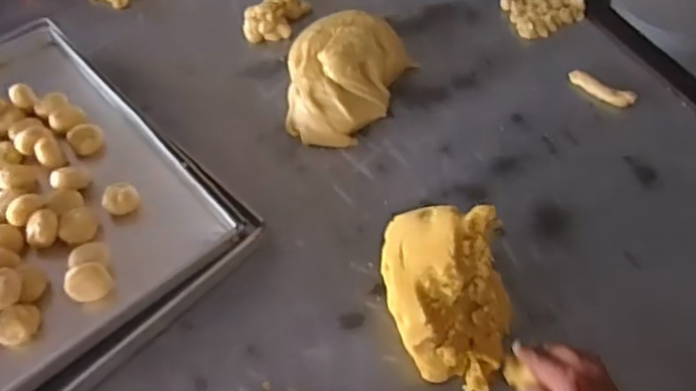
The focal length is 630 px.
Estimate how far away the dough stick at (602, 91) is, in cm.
82.2
